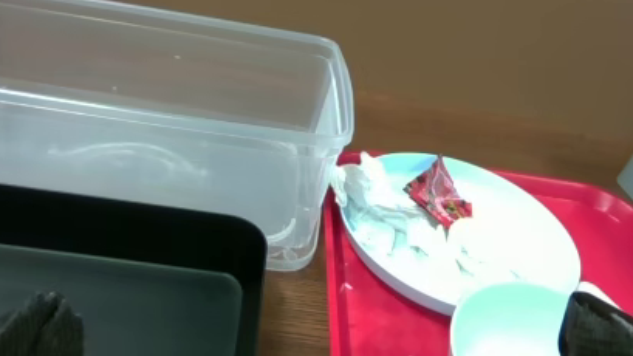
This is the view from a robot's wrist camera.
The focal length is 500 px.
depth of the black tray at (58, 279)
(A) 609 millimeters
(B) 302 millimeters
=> B
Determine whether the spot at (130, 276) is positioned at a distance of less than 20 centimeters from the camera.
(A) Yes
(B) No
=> B
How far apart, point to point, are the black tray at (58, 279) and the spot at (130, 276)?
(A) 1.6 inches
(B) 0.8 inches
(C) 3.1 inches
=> A
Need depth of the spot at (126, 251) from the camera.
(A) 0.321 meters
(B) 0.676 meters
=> A
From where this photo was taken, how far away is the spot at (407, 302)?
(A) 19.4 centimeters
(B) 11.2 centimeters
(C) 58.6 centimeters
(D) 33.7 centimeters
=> D
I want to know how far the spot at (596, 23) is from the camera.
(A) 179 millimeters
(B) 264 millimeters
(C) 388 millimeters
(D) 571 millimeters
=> D
